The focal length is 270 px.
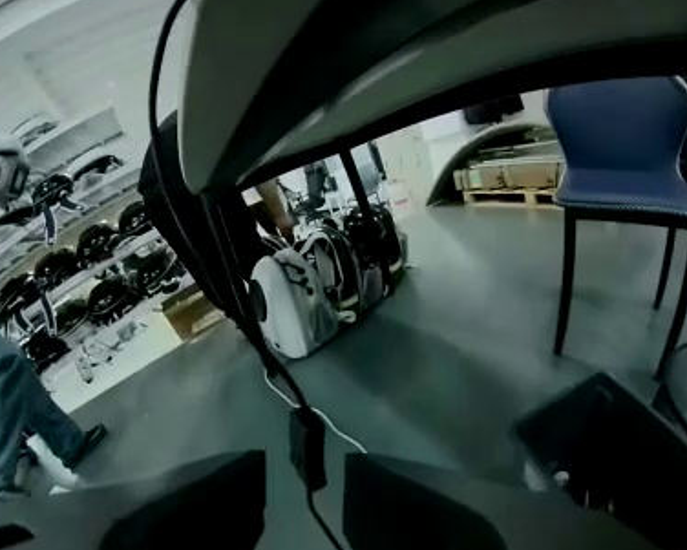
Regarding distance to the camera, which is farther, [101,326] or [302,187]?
[302,187]

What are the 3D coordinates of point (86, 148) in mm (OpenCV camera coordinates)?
(-1798, -1015, 1470)

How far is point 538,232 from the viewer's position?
1.413 metres

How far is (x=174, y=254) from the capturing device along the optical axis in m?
1.686

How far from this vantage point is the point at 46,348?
116.2cm

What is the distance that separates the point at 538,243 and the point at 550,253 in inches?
5.07

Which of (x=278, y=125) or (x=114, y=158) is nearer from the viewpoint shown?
(x=278, y=125)

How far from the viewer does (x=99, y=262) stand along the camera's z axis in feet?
4.147

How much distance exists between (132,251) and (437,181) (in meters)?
2.294

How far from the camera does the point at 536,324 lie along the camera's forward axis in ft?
2.690

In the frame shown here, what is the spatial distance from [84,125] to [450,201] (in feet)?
9.150

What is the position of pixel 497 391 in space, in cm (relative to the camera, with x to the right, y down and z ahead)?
(41.0, 28.7, 64.6)

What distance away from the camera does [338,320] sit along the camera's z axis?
1.095 m

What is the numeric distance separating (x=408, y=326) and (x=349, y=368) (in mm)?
282

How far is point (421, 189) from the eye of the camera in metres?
3.286

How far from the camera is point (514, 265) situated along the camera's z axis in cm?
118.8

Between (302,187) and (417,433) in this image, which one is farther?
(302,187)
